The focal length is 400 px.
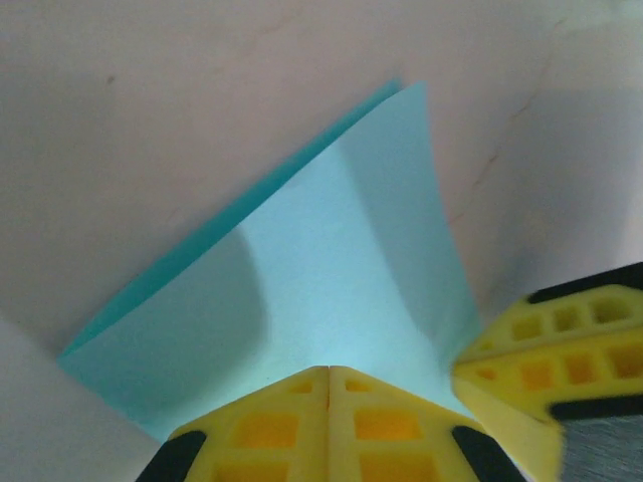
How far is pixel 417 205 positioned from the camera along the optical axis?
11.8 cm

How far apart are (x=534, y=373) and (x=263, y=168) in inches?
3.89

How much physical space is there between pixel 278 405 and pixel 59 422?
0.041 meters

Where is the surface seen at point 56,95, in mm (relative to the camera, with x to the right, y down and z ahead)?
(-42, -23, 62)

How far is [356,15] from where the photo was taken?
0.297 ft

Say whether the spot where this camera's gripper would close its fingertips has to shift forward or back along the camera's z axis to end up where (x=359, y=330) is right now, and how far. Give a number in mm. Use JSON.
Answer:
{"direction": "forward", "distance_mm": 21}

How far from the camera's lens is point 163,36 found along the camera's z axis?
0.224ft

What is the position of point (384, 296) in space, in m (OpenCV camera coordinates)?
(0.019, 0.017, 0.118)

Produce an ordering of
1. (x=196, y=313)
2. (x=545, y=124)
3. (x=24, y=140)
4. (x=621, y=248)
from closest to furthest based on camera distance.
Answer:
(x=24, y=140), (x=196, y=313), (x=545, y=124), (x=621, y=248)

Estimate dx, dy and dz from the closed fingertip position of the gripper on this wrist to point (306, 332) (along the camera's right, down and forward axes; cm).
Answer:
(-0.5, -1.1, 0.9)

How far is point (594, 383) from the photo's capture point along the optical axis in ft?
0.339

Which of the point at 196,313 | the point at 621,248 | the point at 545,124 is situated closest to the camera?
the point at 196,313

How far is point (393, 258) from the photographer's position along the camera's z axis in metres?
0.116

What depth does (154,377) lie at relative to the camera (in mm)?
81

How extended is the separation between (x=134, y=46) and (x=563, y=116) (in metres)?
0.160

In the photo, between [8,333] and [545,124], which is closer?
[8,333]

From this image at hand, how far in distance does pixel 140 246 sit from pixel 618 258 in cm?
27.1

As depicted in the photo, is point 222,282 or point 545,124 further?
point 545,124

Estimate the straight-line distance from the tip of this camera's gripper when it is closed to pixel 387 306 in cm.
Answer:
3.5

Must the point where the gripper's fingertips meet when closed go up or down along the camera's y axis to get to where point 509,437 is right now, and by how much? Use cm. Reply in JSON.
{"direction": "down", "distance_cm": 2.5}

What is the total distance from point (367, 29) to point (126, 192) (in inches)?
2.60

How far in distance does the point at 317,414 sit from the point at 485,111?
108 mm

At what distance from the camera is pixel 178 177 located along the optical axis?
0.075 m

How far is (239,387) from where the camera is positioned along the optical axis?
0.094 m

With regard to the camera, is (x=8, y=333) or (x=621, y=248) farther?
(x=621, y=248)

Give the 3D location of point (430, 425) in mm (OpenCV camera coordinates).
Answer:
(18, 30, 64)

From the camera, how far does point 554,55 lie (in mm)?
145
